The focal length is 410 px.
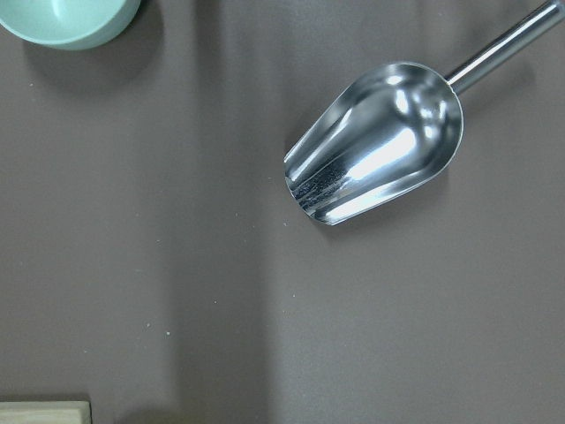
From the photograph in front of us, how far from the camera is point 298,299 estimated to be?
1.163ft

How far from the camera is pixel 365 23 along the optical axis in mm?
354

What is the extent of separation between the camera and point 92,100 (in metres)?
0.372

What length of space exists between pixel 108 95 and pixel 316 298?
0.261 meters

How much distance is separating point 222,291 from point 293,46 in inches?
8.83

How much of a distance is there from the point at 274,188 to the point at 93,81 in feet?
0.633

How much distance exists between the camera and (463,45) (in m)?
0.348

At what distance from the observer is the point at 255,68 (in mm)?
361

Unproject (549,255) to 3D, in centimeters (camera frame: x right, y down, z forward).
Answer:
(22.1, 3.8, 33.9)

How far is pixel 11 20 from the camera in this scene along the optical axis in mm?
329

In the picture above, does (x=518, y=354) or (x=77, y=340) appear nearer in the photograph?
(x=518, y=354)

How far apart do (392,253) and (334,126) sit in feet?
0.390

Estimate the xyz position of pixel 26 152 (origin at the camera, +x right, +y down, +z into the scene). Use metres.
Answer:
(-0.237, -0.054, 0.375)

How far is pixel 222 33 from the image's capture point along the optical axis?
14.32 inches

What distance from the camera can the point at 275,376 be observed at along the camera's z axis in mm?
355

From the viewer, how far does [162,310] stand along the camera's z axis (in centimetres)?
36.3

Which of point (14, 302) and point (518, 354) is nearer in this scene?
point (518, 354)

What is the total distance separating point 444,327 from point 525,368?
0.074 metres

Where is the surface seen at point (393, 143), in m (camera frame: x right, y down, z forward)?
(0.090, -0.055, 0.335)

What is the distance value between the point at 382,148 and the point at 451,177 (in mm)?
66
